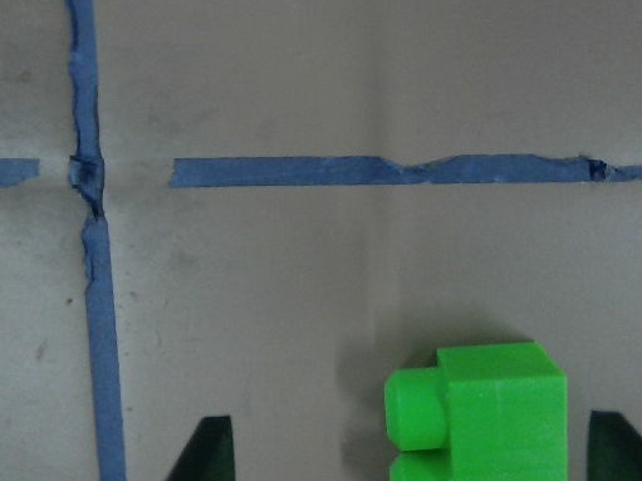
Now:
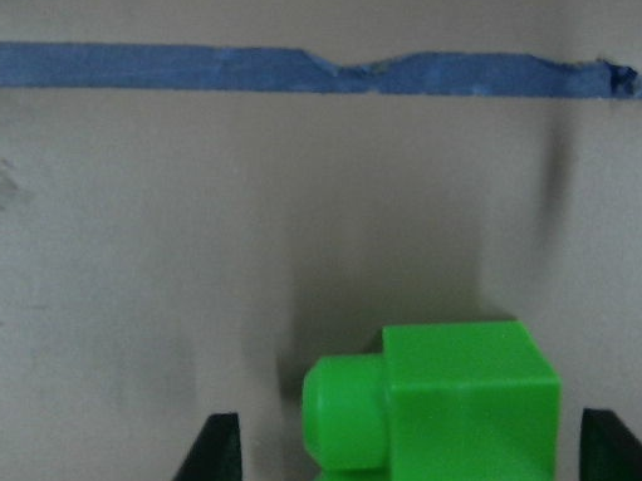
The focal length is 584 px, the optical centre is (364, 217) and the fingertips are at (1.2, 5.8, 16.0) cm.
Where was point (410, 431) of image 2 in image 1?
[463, 419]
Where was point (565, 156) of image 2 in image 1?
[562, 222]
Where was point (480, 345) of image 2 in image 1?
[509, 358]
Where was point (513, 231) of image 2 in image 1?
[527, 277]
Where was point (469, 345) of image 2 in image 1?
[501, 359]
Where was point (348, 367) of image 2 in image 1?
[416, 376]
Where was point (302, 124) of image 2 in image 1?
[378, 206]
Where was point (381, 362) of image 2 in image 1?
[439, 372]
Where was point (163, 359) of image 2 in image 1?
[279, 377]
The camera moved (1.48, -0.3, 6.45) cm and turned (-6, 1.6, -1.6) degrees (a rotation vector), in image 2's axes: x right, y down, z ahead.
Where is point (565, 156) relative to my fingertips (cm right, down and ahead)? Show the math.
Same point in image 1: (562, 222)
Lens distortion: small
Without the rotation = (562, 222) rotated by (6, -1.6, 1.6) degrees = (545, 166)
Disparity in x = 545 - 565 = -20 px
Pixels from centre = 545 - 364 = 181 px
Depth = (focal length × move right - pixels from centre × move ahead) / disparity = (584 × 1.48 - 181 × 6.45) / (-20) = (864.32 - 1167.45) / (-20) = -303.13 / (-20) = 15.2 cm
Right of the camera = (x - centre x) × depth / focal length = (565 - 364) × 15.2 / 584 = 5.2 cm
Down from the camera = (y - centre y) × depth / focal length = (156 - 217) × 15.2 / 584 = -1.6 cm
From the fingertips = (right, down, depth) - fingertips = (5.2, -1.6, 15.2) - (1.2, 5.8, 16.0) = (4.0, -7.4, -0.8) cm
Between the fingers? no
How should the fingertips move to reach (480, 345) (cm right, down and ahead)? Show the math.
Same point in image 1: (509, 358)
Lens distortion: small
Without the rotation = (509, 358) rotated by (6, -1.6, 1.6) degrees = (486, 298)
Disparity in y = 298 - 345 = -47 px
Pixels from centre = 298 - 217 = 81 px
Depth = (focal length × move down - pixels from centre × move ahead) / disparity = (584 × (-0.3) - 81 × 6.45) / (-47) = (-175.2 - 522.45) / (-47) = -697.65 / (-47) = 14.8 cm
Right of the camera = (x - centre x) × depth / focal length = (480 - 364) × 14.8 / 584 = 2.9 cm
Down from the camera = (y - centre y) × depth / focal length = (345 - 217) × 14.8 / 584 = 3.2 cm
From the fingertips = (right, down, depth) - fingertips = (2.9, 3.2, 14.8) - (1.2, 5.8, 16.0) = (1.7, -2.6, -1.2) cm
Between the fingers? no
